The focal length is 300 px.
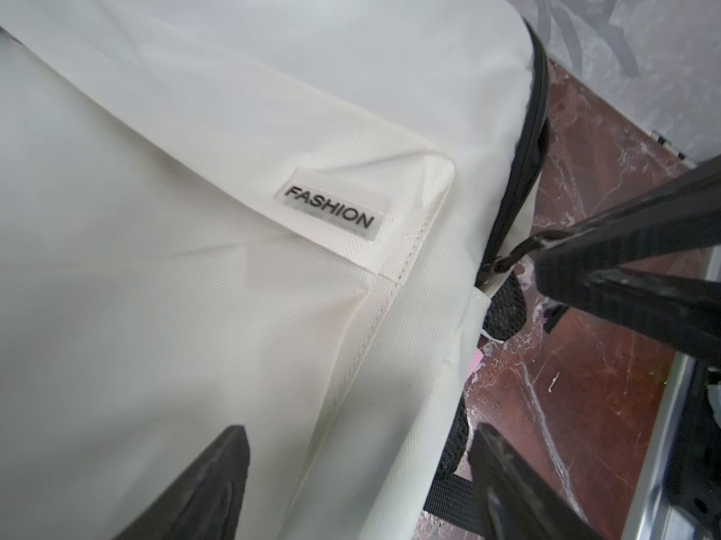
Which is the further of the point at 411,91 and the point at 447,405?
the point at 411,91

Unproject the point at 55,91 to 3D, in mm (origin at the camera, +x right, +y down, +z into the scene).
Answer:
(-143, -78, 140)

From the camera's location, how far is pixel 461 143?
0.496 ft

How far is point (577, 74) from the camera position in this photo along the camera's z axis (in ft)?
1.42

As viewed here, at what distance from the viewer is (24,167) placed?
128 mm

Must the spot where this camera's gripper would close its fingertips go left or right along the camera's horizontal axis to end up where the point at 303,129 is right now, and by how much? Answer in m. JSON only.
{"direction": "left", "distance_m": 0.027}

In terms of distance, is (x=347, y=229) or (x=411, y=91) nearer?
(x=347, y=229)

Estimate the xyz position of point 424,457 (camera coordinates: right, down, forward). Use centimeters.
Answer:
(2.5, 6.9, 12.0)

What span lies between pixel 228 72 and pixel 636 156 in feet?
1.38

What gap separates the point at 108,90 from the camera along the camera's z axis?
0.457 ft

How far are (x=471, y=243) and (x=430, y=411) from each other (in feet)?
0.23

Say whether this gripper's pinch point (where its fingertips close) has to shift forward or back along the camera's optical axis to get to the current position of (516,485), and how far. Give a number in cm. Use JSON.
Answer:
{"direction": "back", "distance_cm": 2.7}

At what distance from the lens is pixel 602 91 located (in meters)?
0.43

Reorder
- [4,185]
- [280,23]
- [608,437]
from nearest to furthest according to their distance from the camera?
[4,185], [280,23], [608,437]

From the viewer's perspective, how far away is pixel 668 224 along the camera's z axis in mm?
81

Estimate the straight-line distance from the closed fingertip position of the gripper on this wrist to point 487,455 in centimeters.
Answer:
3.7

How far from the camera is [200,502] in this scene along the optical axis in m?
0.07

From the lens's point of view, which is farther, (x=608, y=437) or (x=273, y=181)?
(x=608, y=437)

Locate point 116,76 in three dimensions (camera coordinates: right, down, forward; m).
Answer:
(-0.116, -0.086, 0.143)

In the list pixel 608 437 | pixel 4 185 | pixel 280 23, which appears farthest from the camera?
pixel 608 437

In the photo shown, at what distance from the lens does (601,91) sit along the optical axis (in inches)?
16.85

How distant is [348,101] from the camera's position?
0.517 feet

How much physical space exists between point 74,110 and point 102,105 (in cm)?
1.6

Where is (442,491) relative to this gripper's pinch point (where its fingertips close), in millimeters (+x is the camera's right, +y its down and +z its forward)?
(54, 85, 103)

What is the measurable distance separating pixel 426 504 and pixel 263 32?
0.28 metres

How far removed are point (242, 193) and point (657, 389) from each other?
0.35 meters

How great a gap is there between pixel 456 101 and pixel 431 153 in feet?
0.15
